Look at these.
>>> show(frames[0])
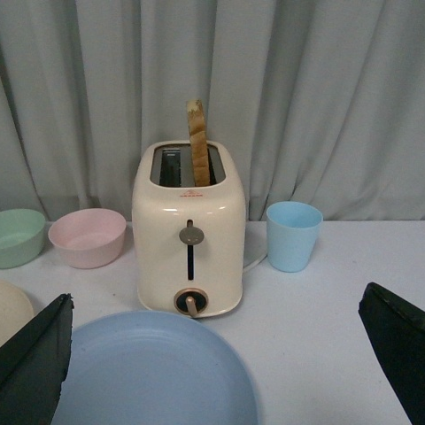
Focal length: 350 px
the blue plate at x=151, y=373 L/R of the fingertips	left
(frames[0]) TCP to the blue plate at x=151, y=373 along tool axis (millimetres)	159
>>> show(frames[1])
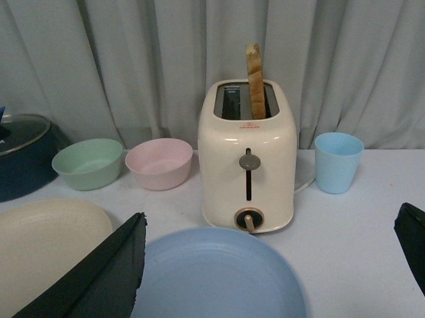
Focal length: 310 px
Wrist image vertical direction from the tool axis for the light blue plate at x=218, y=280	down
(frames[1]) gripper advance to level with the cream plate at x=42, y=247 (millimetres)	217
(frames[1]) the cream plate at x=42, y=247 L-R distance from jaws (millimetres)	274 to the left
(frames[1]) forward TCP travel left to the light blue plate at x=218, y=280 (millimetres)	160
